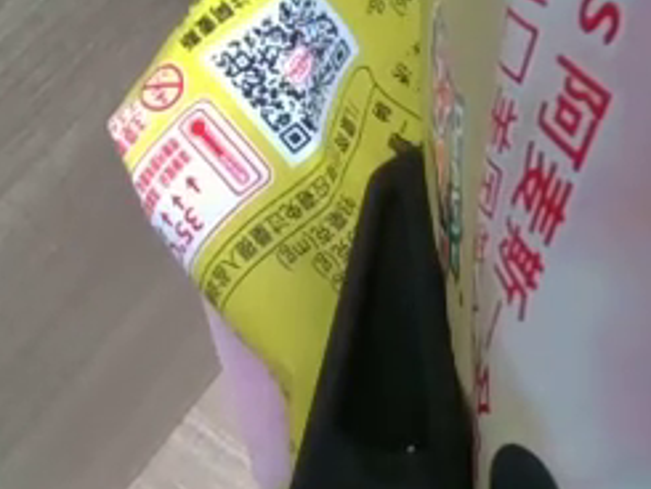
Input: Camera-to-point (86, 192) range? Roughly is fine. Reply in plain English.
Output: The camera sees point (86, 192) at a depth of 32 cm.
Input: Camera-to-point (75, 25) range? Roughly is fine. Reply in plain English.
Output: The camera sees point (75, 25) at a depth of 28 cm.
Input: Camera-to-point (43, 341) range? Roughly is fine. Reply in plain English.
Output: The camera sees point (43, 341) at a depth of 34 cm.
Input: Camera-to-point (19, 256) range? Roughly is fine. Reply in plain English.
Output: The camera sees point (19, 256) at a depth of 31 cm.
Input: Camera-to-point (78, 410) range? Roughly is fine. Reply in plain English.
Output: The camera sees point (78, 410) at a depth of 38 cm.
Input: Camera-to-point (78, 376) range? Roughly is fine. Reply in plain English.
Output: The camera sees point (78, 376) at a depth of 37 cm.
